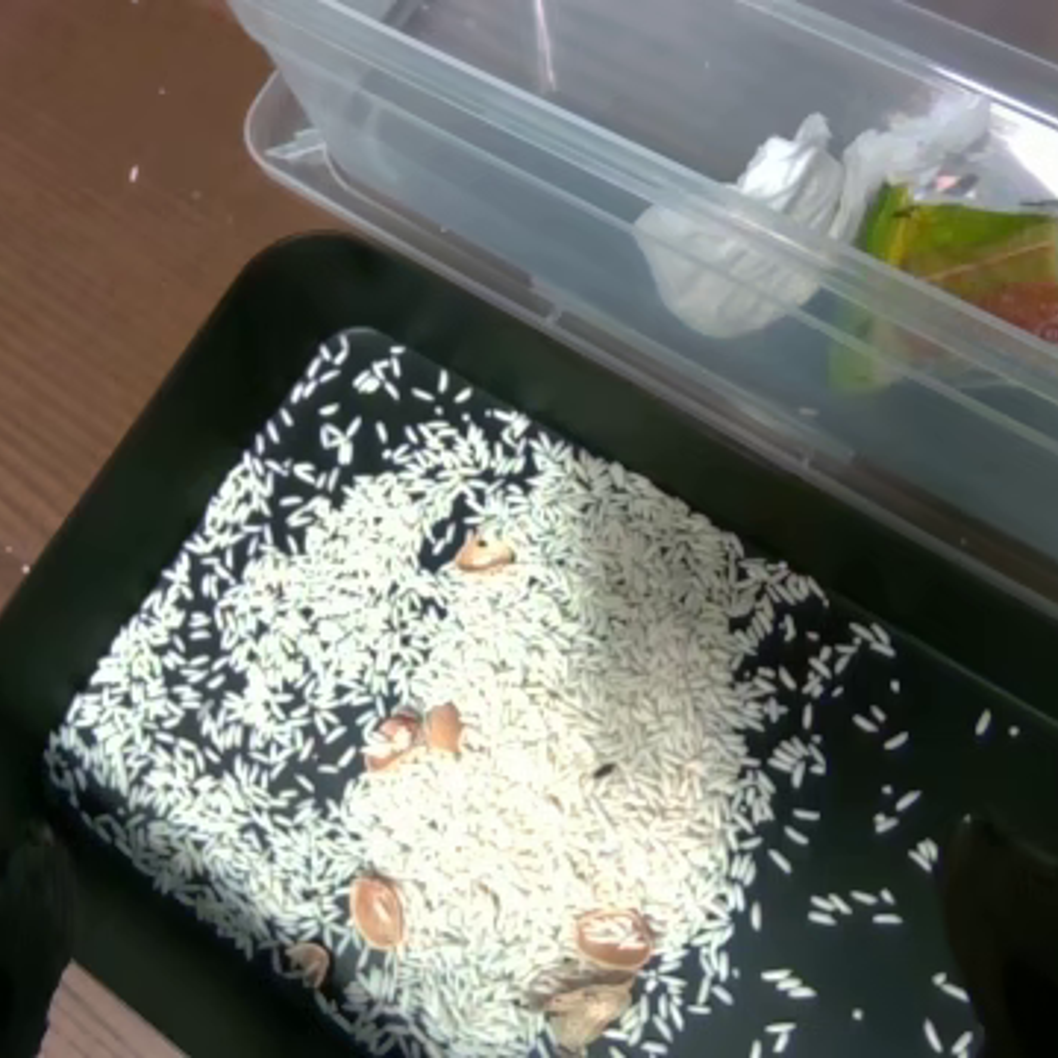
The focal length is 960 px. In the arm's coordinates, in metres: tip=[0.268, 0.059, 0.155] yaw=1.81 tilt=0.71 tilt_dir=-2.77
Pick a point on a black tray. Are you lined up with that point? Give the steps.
Black tray: pixel (324, 283)
Where the gripper would land, going straight down: (561, 810)
Gap right in the picture ≈ -0.065 m
Gap up in the picture ≈ 0.142 m
Picture right, in the arm's axes = (cos(yaw), sin(yaw)) = (cos(1.81), sin(1.81)) = (-0.237, 0.972)
Picture up, in the arm's axes = (-sin(yaw), cos(yaw)) = (-0.972, -0.237)
Move = gap right × picture right + gap up × picture up = -0.065 × (-0.237, 0.972) + 0.142 × (-0.972, -0.237) = (-0.123, -0.097) m
Target = tip + move = (0.268, 0.059) + (-0.123, -0.097) = (0.145, -0.038) m
Distance to move = √((-0.123)² + (-0.097)²) = 0.157 m
Lined up (within 0.02 m)? 0.157 ≥ 0.02, so no
